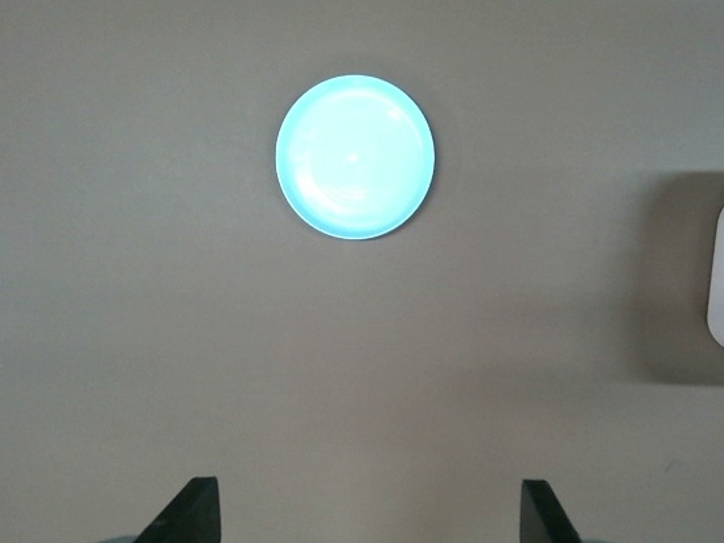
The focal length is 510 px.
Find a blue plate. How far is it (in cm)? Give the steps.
Position in the image: (356, 157)
Endpoints: (355, 75), (355, 239)
Size in the image = 239 − 75 = 164 px
Physical size ≈ 18.6 cm
Distance = focal length × physical size / size in the image = 510 × 18.6 / 164 = 57.8 cm
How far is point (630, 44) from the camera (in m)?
0.580
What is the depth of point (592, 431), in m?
0.650
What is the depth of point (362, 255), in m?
0.627
